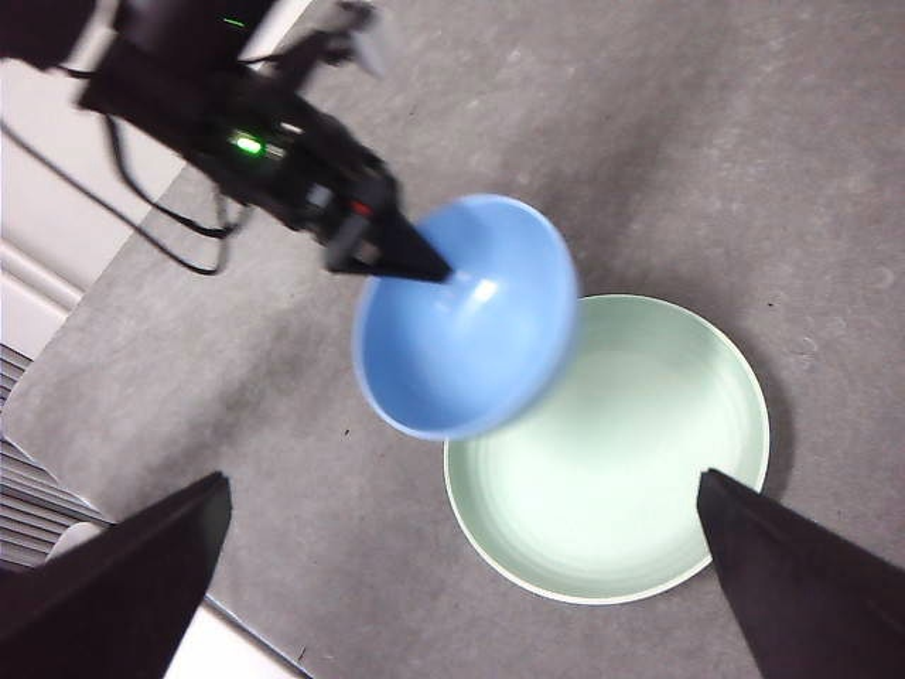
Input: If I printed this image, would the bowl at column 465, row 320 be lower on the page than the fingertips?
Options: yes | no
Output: no
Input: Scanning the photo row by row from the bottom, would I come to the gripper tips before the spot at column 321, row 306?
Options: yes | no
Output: yes
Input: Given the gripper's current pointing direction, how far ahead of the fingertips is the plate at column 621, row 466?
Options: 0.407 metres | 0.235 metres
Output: 0.235 metres
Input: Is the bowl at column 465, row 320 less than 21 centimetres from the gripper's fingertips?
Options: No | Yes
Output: No
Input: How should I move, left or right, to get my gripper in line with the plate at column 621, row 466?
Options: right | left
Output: right
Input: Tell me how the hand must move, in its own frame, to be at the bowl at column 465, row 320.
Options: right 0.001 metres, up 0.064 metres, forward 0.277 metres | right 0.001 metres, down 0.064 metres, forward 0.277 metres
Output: right 0.001 metres, down 0.064 metres, forward 0.277 metres
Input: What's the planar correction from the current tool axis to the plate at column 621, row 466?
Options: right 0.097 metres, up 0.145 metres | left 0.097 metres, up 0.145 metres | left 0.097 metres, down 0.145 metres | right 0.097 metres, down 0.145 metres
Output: right 0.097 metres, down 0.145 metres
